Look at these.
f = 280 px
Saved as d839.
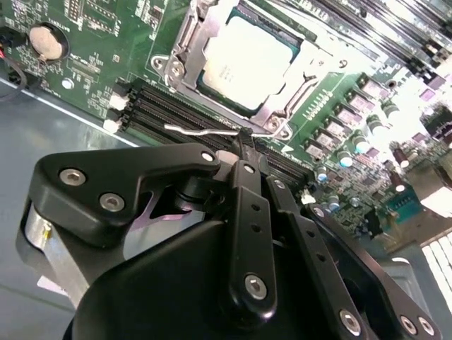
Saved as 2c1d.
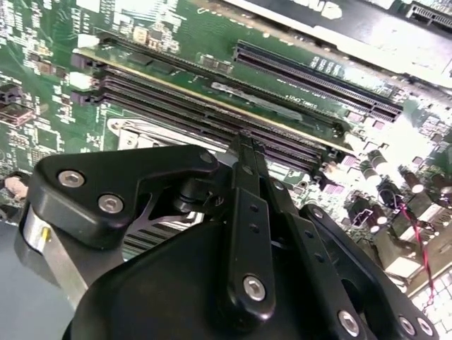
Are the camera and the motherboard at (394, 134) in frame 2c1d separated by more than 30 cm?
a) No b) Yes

a

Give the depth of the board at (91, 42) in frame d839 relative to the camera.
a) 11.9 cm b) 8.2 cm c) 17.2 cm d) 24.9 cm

c

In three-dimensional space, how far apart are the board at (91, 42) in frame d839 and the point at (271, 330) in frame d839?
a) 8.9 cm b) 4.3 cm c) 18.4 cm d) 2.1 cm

c

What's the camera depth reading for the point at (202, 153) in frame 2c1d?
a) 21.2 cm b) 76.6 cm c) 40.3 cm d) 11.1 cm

d

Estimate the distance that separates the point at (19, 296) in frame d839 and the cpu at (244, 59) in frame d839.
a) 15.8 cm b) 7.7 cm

a

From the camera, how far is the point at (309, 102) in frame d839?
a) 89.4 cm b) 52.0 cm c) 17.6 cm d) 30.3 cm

c

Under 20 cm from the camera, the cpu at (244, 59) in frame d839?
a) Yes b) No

a

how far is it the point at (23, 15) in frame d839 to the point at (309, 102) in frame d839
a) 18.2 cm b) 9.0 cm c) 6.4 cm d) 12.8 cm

a

